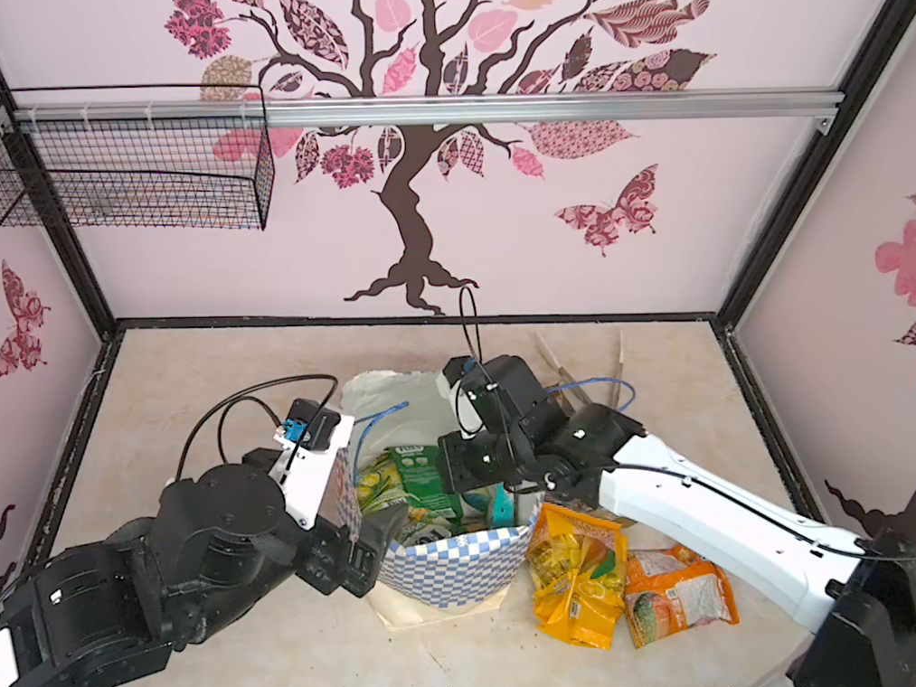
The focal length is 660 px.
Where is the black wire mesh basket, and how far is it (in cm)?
(143, 151), 95.7 cm
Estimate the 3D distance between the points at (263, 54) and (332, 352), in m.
0.51
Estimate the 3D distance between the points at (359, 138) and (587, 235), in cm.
44.1
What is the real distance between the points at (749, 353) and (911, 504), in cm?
43.3
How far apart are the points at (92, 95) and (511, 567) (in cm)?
85.3
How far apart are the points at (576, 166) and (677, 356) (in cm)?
39.3
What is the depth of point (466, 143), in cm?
101.8
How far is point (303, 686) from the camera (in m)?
0.83
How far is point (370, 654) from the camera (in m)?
0.86
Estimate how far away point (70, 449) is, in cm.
113.1
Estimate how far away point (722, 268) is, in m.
1.23
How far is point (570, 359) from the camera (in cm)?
116.9
